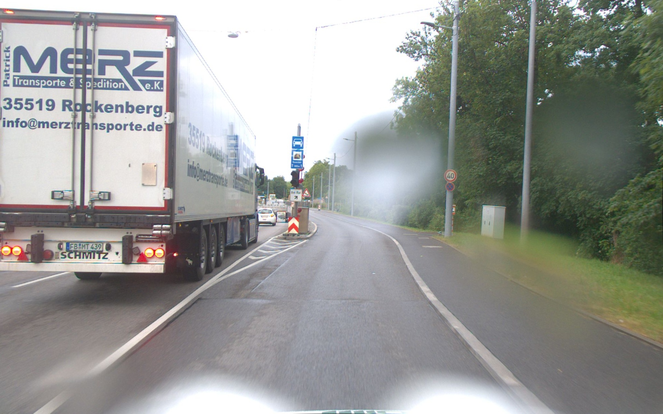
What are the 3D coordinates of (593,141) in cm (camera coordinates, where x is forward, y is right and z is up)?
(2532, 1165, 269)

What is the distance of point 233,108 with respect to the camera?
14509 millimetres

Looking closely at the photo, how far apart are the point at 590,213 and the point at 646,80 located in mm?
14782

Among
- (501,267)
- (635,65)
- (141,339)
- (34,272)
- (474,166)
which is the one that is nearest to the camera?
(141,339)

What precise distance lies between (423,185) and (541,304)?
133 feet

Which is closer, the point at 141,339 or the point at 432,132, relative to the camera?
the point at 141,339

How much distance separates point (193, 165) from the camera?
9.27 m

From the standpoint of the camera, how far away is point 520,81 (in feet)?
97.9

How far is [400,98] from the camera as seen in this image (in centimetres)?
5631

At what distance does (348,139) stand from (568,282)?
216 ft

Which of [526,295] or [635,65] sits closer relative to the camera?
[526,295]

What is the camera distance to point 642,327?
22.4ft

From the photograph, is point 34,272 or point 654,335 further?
point 34,272

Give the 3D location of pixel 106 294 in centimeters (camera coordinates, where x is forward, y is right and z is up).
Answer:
(929, -383, -145)

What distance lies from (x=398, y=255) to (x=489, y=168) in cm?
1393

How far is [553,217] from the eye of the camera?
1132 inches

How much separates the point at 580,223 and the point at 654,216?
10661mm

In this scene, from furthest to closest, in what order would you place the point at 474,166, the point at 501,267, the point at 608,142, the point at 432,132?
the point at 432,132, the point at 474,166, the point at 608,142, the point at 501,267

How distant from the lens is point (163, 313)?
7.88 m

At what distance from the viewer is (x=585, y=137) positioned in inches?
971

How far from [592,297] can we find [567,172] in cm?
1874

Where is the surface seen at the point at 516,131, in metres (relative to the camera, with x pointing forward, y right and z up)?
(30.20, 9.71, 3.75)

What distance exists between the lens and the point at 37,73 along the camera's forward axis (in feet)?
23.8
